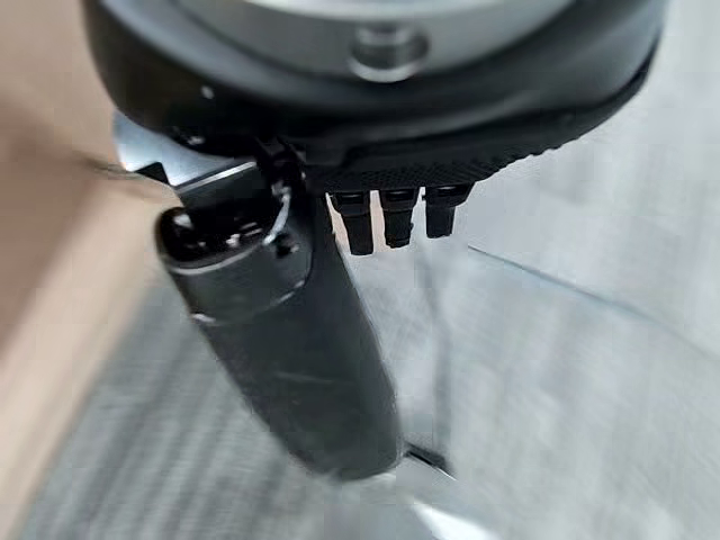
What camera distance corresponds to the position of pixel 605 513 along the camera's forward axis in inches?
20.13

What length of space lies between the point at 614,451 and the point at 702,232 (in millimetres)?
420

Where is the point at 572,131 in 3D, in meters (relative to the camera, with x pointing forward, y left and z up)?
(0.054, -0.034, 0.024)

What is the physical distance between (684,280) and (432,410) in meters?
0.493

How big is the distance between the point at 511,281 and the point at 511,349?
0.116m

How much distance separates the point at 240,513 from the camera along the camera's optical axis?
518 mm

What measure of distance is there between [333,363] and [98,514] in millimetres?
691

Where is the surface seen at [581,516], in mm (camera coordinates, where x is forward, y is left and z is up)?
(512, -333, -355)

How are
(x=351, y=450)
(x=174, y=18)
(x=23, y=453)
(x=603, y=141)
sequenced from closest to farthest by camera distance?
(x=174, y=18) → (x=351, y=450) → (x=23, y=453) → (x=603, y=141)

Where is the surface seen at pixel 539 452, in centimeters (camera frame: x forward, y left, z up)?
(53.6, -28.1, -26.9)

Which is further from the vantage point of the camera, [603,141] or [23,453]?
[603,141]

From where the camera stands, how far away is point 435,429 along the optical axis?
0.549 metres

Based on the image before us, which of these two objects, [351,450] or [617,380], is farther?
[617,380]

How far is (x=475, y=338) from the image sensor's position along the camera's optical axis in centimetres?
57.9

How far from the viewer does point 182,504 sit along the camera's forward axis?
0.523 meters

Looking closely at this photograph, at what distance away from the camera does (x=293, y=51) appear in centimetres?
3.9

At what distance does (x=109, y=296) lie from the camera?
58.9 cm

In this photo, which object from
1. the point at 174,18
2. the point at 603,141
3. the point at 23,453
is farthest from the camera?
the point at 603,141

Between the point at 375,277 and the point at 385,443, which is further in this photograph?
the point at 375,277

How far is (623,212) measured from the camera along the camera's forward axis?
0.618 m

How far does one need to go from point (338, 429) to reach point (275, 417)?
0.016 m

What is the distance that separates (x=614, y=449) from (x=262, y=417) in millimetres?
653

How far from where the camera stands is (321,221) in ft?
0.204
